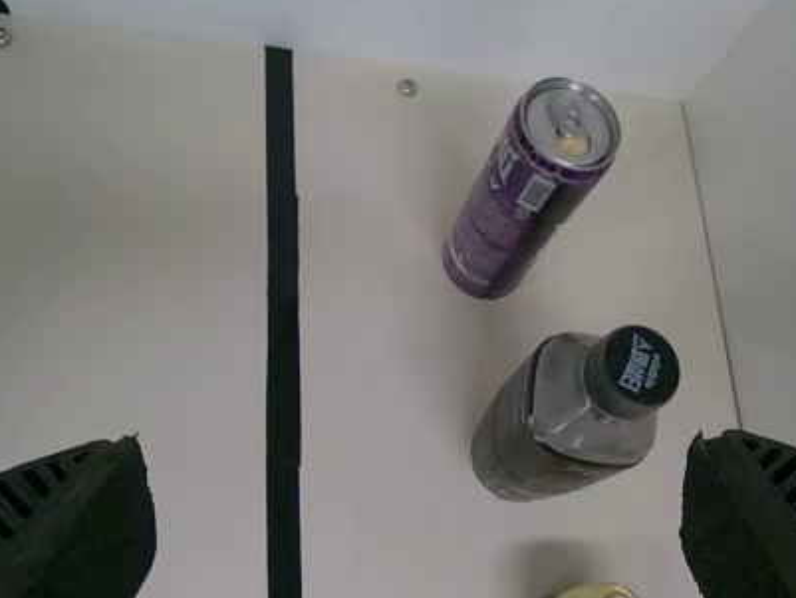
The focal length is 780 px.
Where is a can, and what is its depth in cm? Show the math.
Location: (554, 149)
Edges: (485, 167), (571, 212)
Apparent span = √((571 - 485)² + (212 - 167)²) = 97 px
Real span ≈ 5.2 cm
Depth = focal length × real span / apparent span = 780 × 5.2 / 97 = 41.8 cm
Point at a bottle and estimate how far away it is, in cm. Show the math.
Location: (572, 422)
Edges: (546, 341), (600, 477)
Apparent span = √((600 - 546)² + (477 - 341)²) = 146 px
Real span ≈ 7.2 cm
Depth = focal length × real span / apparent span = 780 × 7.2 / 146 = 38.5 cm
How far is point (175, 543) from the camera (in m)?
0.419
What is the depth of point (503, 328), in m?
0.515
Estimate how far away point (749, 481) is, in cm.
9.9
